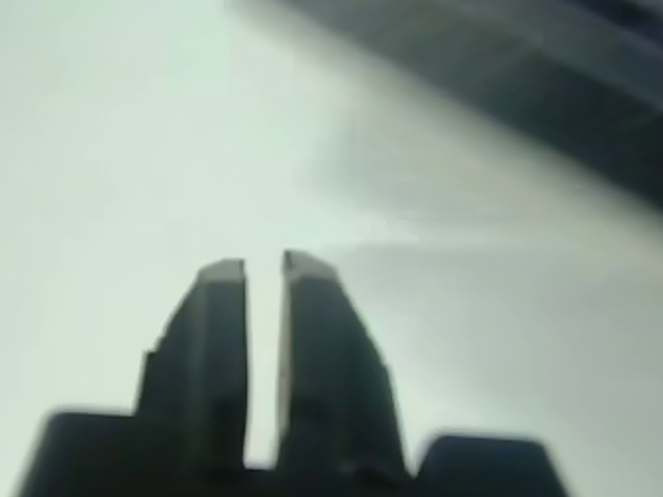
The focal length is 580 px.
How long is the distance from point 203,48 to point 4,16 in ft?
0.212

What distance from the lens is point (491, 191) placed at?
11.8 cm

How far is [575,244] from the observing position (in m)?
0.114

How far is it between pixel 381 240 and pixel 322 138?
0.083 ft

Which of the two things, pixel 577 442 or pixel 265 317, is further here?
pixel 265 317

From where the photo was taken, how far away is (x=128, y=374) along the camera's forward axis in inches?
7.40

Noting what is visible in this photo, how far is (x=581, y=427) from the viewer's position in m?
0.126

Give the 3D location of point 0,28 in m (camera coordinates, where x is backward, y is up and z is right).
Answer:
(-0.156, 0.060, -0.090)

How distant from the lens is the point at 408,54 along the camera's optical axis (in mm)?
89

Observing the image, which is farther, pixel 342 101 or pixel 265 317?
pixel 265 317

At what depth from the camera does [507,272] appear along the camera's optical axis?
121 millimetres

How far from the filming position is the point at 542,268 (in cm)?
11.9

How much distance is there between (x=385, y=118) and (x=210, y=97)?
4.2 centimetres

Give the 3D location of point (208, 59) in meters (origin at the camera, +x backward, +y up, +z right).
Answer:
(-0.133, 0.042, -0.028)

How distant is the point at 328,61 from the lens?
4.81 inches

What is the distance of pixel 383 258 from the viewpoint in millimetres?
132

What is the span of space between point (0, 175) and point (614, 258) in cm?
17.3

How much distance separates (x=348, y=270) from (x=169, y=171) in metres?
0.054

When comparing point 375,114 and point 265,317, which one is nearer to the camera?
point 375,114

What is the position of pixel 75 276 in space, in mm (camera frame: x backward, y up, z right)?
(-181, -9, -84)

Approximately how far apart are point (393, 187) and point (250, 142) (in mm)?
35
